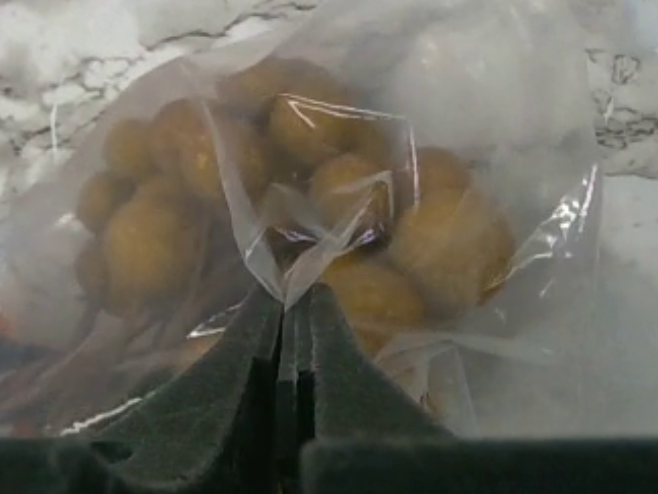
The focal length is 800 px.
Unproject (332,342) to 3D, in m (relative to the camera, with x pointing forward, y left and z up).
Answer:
(0.110, 0.000, -0.013)

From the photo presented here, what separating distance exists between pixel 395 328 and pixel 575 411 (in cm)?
6.2

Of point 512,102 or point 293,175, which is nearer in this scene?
point 293,175

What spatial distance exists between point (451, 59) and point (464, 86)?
0.011m

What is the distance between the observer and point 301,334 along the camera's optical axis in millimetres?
114

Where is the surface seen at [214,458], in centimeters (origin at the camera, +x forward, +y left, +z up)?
(7.1, 1.0, -1.8)

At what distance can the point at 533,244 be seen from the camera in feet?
0.785

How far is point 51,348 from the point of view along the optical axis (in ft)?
0.720

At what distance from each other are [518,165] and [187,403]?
0.177 metres

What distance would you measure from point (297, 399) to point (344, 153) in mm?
141

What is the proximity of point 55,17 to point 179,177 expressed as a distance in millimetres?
162

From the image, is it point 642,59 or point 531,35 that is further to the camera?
point 531,35

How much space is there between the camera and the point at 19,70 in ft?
1.141

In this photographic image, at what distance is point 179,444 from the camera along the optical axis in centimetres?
7.7

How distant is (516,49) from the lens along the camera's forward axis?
25.6cm

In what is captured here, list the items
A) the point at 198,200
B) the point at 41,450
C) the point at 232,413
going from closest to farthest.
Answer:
the point at 41,450 → the point at 232,413 → the point at 198,200

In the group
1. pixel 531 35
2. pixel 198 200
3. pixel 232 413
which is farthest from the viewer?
pixel 531 35

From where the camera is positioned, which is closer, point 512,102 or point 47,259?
point 47,259

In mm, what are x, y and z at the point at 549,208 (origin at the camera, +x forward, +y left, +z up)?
(240, -66, 12)

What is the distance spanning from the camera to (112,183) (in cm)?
22.9

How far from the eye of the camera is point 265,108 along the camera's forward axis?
23.1 cm

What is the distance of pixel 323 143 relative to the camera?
227 mm

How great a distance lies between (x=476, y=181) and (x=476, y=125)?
0.93 inches
